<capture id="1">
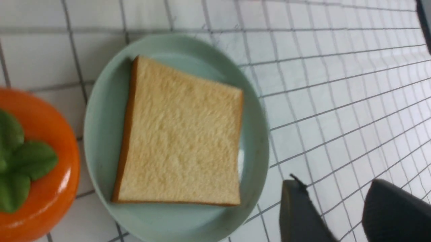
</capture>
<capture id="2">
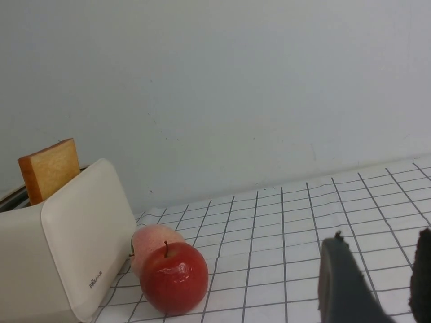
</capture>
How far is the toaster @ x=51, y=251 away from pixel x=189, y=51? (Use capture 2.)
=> About 431 millimeters
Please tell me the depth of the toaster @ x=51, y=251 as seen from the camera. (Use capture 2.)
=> About 450 millimeters
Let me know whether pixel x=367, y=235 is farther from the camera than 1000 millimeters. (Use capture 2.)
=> No
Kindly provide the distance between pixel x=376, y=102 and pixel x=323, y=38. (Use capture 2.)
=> About 148 millimeters
